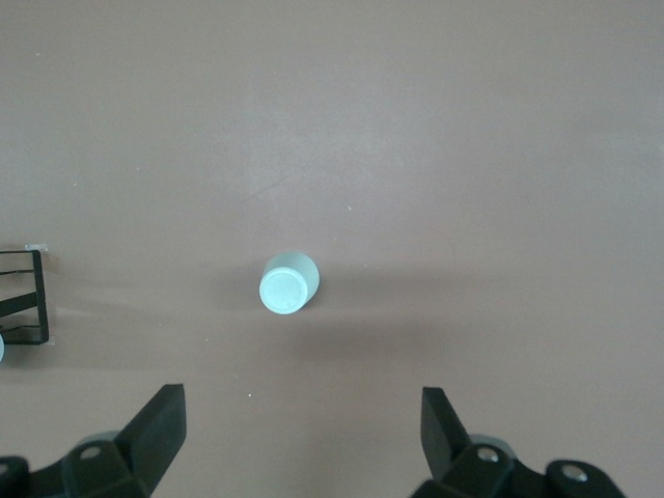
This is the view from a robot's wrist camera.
Under 25cm from the camera, the rack?
nope
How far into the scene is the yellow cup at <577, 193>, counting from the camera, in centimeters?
I can't tell, because I don't see any yellow cup.
How far away from the viewer does the mint cup at <287, 285> sit, in centimeters?
46.4cm
